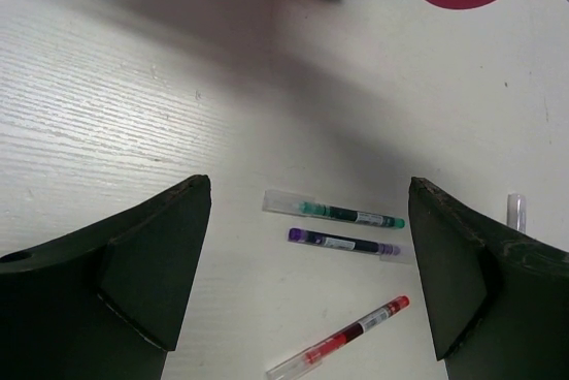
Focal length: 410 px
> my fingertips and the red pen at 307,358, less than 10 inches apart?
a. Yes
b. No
a
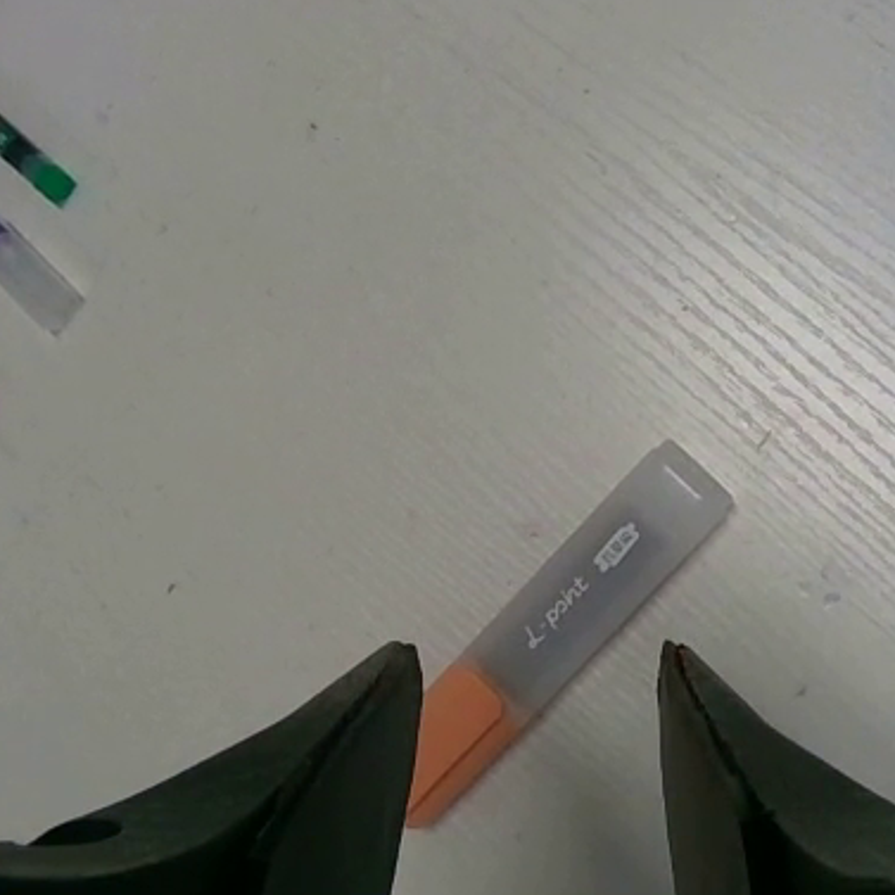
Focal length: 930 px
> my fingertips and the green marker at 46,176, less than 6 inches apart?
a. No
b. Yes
a
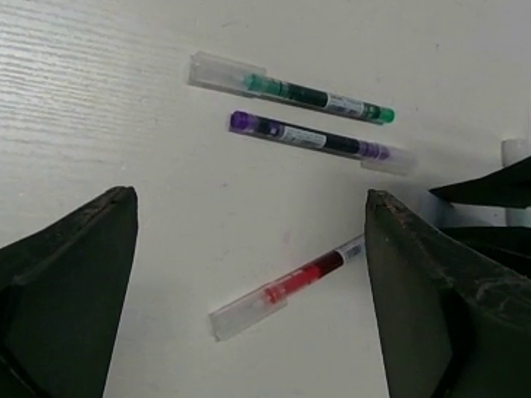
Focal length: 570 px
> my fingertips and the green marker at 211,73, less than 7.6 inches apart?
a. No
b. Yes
b
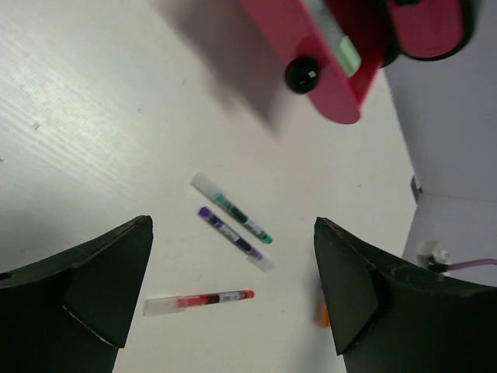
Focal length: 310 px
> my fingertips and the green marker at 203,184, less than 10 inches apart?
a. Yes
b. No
a
